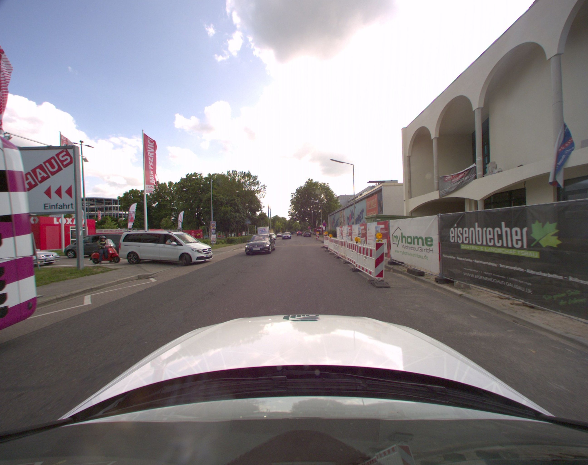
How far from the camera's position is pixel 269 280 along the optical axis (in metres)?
7.00

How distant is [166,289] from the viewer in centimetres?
646

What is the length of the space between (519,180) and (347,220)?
127ft

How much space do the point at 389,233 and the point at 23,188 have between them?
424 inches

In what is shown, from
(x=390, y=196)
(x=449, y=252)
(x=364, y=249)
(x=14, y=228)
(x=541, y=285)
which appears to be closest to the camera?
(x=14, y=228)

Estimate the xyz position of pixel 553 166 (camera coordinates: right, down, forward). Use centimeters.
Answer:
(1117, -280, 961)

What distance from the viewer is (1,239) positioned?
318cm

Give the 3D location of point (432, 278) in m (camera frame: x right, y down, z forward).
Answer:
(4.26, 1.47, 6.97)

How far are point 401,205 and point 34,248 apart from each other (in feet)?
99.0

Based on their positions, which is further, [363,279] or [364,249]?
[364,249]

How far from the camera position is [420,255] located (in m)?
7.46

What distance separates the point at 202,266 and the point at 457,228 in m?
10.9

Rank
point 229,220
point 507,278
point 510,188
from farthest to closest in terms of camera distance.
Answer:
1. point 229,220
2. point 510,188
3. point 507,278

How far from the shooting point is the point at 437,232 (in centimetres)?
661

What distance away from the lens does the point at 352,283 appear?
6.69 meters

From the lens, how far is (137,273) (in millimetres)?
9886

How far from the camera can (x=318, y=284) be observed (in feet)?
21.4

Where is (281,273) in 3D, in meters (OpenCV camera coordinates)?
(-0.61, 1.57, 8.16)

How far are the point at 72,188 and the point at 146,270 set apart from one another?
20.3 metres

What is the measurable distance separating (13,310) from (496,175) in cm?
1856

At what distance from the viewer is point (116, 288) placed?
737cm

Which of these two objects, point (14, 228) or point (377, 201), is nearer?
point (14, 228)

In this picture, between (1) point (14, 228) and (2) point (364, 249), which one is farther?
(2) point (364, 249)
